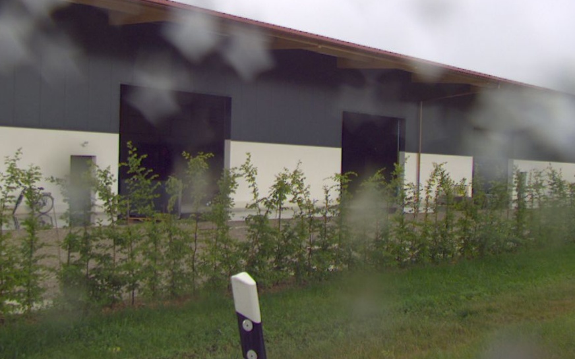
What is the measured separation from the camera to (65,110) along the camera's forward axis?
2425cm

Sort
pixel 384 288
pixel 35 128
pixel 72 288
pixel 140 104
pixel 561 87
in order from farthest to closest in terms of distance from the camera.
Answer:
1. pixel 140 104
2. pixel 561 87
3. pixel 35 128
4. pixel 384 288
5. pixel 72 288

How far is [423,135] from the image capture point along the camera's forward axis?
135 ft

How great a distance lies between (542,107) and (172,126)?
2935 centimetres

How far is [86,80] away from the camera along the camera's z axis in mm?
24845

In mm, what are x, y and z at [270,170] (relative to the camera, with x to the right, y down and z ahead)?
(-905, -413, 32062)

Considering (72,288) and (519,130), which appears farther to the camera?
(519,130)

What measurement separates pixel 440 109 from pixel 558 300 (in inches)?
1366

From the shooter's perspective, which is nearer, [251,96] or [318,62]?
[251,96]

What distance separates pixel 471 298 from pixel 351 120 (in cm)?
6117

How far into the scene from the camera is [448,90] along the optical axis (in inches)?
1708

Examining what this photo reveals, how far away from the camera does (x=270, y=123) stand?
32015mm

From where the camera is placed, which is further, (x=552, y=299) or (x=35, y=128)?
(x=35, y=128)

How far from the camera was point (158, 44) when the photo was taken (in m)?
27.2

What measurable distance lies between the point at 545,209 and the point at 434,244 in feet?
15.4

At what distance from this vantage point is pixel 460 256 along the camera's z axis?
1327cm

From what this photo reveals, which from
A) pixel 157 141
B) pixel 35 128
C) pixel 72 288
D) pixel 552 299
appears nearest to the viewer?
pixel 72 288

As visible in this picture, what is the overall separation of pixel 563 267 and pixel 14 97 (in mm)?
18436

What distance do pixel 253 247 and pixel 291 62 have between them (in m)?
24.4

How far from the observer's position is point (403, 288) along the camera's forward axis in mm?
10267

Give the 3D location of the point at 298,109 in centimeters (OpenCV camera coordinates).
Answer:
(49, -342, 3340)

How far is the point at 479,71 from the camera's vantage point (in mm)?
35794

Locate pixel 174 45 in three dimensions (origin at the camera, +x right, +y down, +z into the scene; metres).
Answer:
(-4.88, -5.55, 27.82)
